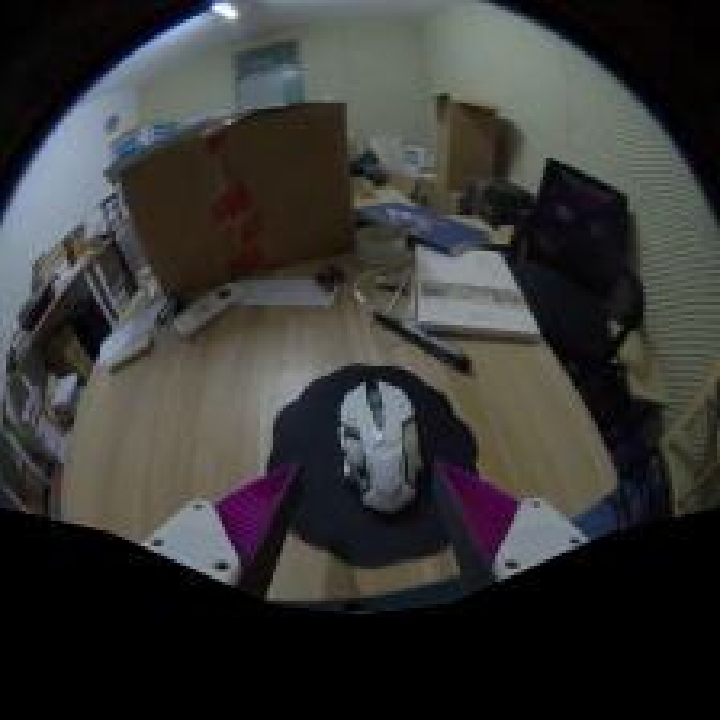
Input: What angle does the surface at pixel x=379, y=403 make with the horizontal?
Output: 10 deg
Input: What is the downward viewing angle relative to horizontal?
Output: 48 deg
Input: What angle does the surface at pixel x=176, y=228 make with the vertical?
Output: 1 deg
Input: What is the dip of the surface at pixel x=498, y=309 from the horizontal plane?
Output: 1 deg
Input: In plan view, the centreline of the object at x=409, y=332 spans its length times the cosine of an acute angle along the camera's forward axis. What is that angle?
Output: 40 deg
